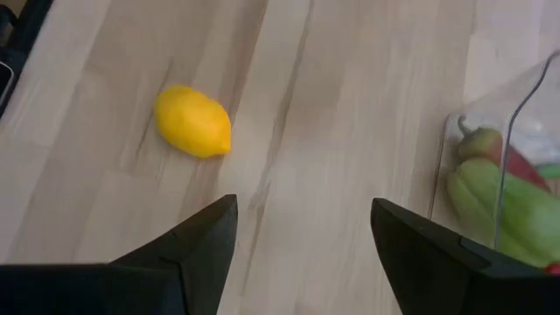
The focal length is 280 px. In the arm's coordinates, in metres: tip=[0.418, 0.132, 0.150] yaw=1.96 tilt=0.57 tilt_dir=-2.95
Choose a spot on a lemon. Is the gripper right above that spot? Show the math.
Lemon: at (193, 123)
Spot straight below the gripper: (271, 213)
Offset right in the picture ≈ -0.065 m
Offset up in the picture ≈ 0.065 m
Picture right, in the arm's axes = (cos(yaw), sin(yaw)) = (cos(1.96), sin(1.96)) = (-0.379, 0.925)
Picture up, in the arm's axes = (-sin(yaw), cos(yaw)) = (-0.925, -0.379)
Move = offset right × picture right + offset up × picture up = -0.065 × (-0.379, 0.925) + 0.065 × (-0.925, -0.379) = (-0.035, -0.085) m
New position = tip + move = (0.418, 0.132) + (-0.035, -0.085) = (0.383, 0.047) m
Distance to move = √((-0.035)² + (-0.085)²) = 0.092 m
Lined up (within 0.02 m)? 0.092 ≥ 0.02, so no
